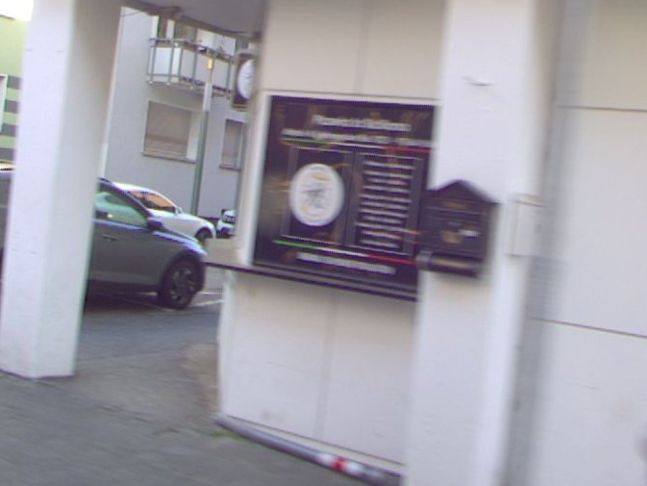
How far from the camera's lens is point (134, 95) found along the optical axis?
24061mm

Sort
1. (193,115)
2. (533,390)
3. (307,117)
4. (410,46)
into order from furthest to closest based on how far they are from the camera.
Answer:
(193,115) → (307,117) → (410,46) → (533,390)

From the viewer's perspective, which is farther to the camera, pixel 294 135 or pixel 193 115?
pixel 193 115

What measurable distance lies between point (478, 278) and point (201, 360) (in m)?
4.26

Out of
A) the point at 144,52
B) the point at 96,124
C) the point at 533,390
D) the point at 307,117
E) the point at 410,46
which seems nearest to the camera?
the point at 533,390

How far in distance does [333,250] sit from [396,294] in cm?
54

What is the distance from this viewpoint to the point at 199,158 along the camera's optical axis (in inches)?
923

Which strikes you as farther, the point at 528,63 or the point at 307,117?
the point at 307,117

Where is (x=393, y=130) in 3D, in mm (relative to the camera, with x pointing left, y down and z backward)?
(-433, -663, -5778)

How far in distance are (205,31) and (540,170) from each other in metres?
4.48

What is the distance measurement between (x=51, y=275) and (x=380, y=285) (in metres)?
2.56

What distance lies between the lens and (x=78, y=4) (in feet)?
22.3

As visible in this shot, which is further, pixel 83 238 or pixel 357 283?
pixel 83 238

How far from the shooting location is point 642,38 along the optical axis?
481 cm

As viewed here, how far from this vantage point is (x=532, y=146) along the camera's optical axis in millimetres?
5086

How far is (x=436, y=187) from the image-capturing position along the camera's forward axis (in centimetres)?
519

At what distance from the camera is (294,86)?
6208mm

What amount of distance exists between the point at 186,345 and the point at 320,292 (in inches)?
144

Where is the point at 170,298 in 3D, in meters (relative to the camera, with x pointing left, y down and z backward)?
(1.87, 0.66, -11.83)

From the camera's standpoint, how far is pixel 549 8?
5084mm

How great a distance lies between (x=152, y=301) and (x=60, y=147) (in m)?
5.99

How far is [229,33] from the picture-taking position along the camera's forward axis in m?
9.08

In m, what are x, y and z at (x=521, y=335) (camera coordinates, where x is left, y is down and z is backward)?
(-1.11, 0.50, -5.28)
